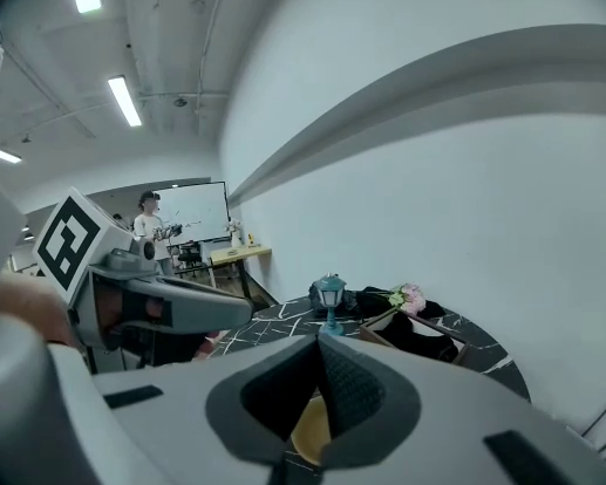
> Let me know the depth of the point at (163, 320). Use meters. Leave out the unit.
0.107
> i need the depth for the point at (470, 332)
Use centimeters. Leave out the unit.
34.0
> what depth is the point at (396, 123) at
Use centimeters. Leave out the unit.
54.0
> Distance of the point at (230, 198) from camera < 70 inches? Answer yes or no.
no
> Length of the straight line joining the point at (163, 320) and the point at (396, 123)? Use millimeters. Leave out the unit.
802
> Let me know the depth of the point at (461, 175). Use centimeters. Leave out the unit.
39.7
